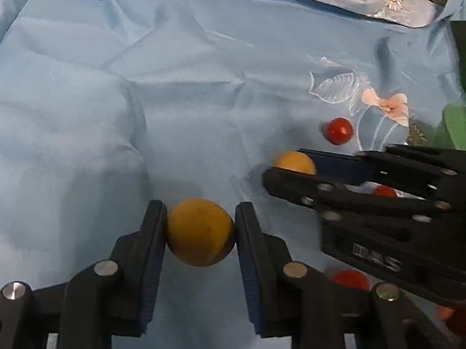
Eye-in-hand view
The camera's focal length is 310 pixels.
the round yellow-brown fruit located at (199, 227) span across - 2 cm
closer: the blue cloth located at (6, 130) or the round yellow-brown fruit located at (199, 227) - The round yellow-brown fruit
